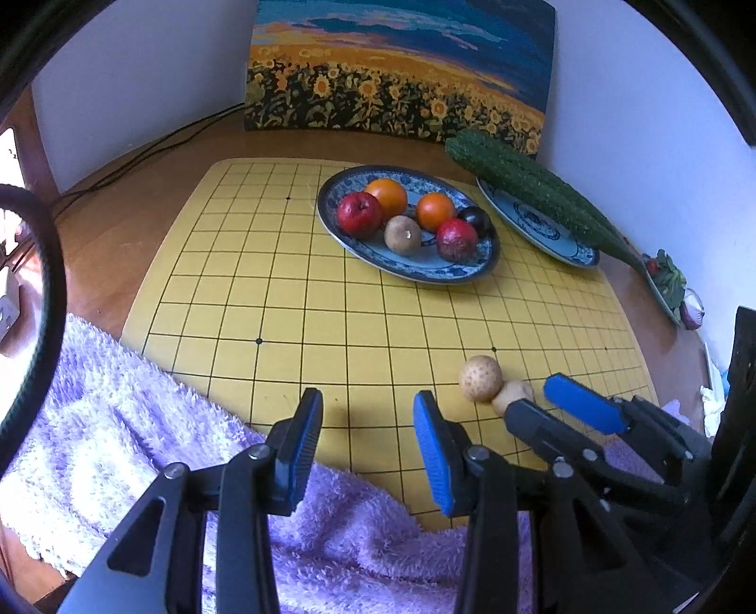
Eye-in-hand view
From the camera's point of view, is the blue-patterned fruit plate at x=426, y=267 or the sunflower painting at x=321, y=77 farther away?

the sunflower painting

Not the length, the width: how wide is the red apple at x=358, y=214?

30 mm

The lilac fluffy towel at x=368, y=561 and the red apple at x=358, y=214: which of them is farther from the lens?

the red apple

